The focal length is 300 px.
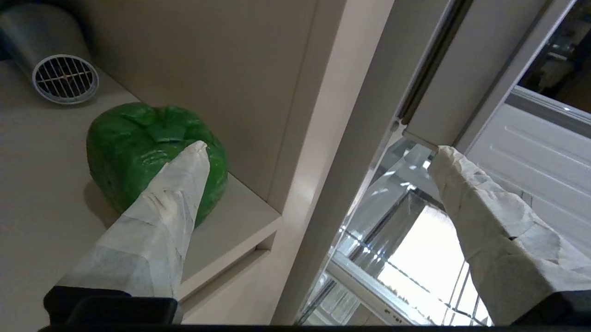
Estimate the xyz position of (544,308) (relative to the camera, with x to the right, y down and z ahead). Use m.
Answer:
(0.059, 0.034, 0.070)

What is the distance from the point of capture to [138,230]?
8.3cm

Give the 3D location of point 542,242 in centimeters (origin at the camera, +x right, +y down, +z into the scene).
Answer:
(6.7, 2.1, 8.1)

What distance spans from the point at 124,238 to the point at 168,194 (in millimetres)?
20

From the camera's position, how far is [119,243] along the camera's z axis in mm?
79

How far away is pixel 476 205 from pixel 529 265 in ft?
0.079

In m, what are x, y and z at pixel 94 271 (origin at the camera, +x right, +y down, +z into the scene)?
(-0.048, 0.026, 0.072)

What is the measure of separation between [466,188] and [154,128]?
156 mm

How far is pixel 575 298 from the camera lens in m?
0.067

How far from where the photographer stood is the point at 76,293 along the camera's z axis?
0.067 m

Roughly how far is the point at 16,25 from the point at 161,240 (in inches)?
14.57

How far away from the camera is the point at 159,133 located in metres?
0.167

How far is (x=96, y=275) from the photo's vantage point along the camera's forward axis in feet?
0.233

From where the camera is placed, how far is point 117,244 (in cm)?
7.8

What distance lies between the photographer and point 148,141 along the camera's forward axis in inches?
6.42

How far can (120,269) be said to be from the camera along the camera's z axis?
0.073 meters
